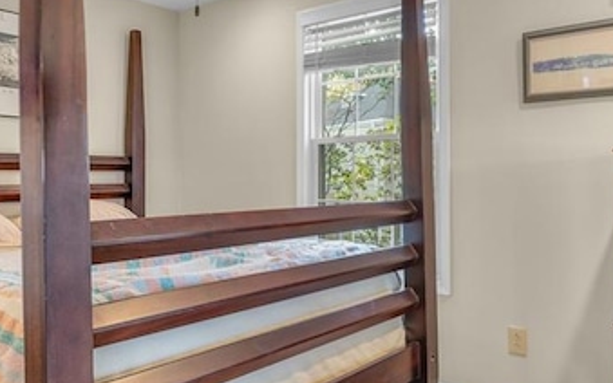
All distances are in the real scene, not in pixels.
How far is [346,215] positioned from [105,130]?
2325mm

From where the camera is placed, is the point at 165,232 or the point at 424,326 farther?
the point at 424,326

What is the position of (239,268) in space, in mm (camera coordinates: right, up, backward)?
(-222, -251, -1792)

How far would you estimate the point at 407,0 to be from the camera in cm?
234

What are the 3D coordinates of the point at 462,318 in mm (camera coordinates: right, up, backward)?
(777, -639, -2798)

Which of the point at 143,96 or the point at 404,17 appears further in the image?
the point at 143,96

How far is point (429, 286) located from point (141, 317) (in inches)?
54.8

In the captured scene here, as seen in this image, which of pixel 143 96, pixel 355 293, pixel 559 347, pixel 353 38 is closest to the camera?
pixel 355 293

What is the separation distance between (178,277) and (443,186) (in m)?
1.68

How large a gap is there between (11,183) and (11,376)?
2.23 metres

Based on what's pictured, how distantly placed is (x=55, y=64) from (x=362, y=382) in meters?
1.50

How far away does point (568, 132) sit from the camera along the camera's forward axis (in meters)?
2.46

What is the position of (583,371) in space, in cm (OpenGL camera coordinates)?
(120, -78, -245)

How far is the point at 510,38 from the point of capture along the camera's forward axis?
2.62 m

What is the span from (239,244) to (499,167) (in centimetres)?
154

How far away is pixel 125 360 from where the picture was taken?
132cm

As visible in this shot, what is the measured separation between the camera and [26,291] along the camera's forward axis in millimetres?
1168

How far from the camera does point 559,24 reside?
2.48 metres

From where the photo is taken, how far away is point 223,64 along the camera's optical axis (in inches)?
152

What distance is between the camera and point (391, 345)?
2230 millimetres

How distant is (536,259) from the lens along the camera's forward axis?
256 cm

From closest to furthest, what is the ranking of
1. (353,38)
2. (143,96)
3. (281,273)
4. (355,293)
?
(281,273)
(355,293)
(353,38)
(143,96)
